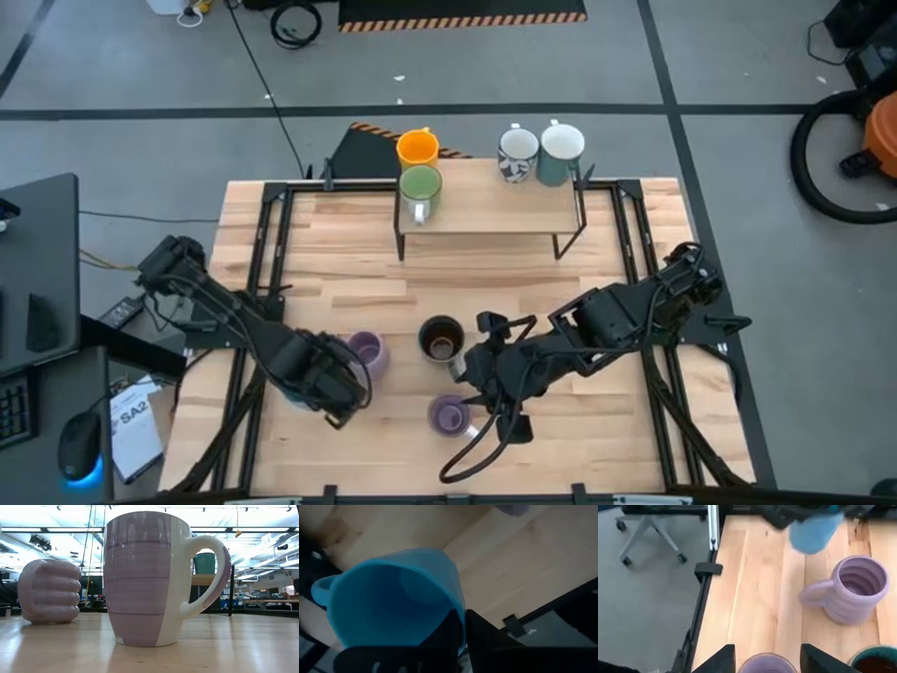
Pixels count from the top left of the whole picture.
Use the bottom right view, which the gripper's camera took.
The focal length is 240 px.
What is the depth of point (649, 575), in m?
1.580
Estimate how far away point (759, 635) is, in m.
0.454
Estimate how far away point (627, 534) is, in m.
1.764
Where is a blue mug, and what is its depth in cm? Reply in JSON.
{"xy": [816, 528], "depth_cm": 37.2}
